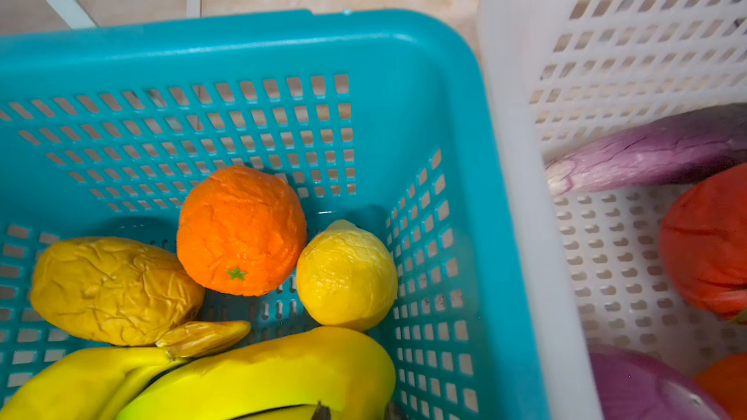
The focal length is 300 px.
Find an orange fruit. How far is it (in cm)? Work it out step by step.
Position in the image: (241, 238)
Opposite edges: (181, 212), (300, 251)
Size in pixels = sqrt((300 - 181)^2 + (251 - 212)^2) = 125 px
Real size ≈ 6.1 cm
Distance from the camera = focal length * real size / size in pixels = 300 * 6.1 / 125 = 14.6 cm
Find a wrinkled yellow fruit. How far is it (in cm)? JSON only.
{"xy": [115, 291], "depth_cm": 14.2}
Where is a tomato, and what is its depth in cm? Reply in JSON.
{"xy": [703, 253], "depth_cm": 14.7}
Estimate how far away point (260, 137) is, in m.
0.15
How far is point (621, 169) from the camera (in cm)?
17.3
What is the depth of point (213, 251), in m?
0.14
